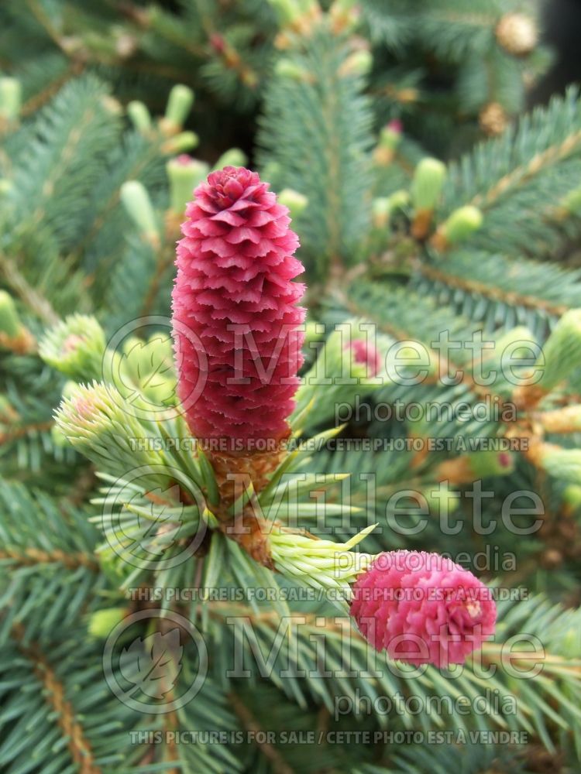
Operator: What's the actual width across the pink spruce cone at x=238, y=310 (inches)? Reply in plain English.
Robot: The width of the pink spruce cone at x=238, y=310 is 0.7 inches.
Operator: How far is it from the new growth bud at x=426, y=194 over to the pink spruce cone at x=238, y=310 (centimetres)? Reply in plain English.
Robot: Straight-line distance, the new growth bud at x=426, y=194 to the pink spruce cone at x=238, y=310: 9.5 centimetres.
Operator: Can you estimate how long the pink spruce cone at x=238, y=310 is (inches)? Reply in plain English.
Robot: The real-world length of the pink spruce cone at x=238, y=310 comes to approximately 1.5 inches.
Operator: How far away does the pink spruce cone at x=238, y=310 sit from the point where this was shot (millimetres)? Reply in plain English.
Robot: The pink spruce cone at x=238, y=310 appears at a camera distance of 137 millimetres.
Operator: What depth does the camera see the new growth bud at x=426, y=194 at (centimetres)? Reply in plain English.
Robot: The new growth bud at x=426, y=194 sits 21.9 centimetres from the camera.
